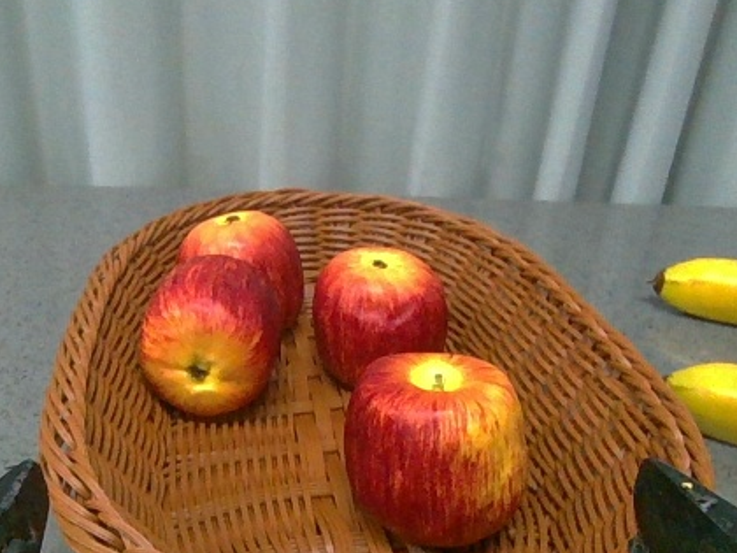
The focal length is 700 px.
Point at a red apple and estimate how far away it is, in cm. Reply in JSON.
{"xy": [436, 455], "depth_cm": 23.6}
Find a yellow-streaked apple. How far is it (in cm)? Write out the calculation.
Position in the image: (209, 344)
Endpoints: (203, 415), (219, 256)
Apparent span = sqrt((219 - 203)^2 + (415 - 256)^2) = 160 px
Actual span: about 7.5 cm
Distance = focal length * actual span / apparent span = 700 * 7.5 / 160 = 32.8 cm
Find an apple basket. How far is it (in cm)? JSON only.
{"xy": [221, 524], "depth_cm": 27.8}
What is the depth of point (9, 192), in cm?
65.8
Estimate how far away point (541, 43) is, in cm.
62.0
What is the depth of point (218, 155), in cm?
69.1
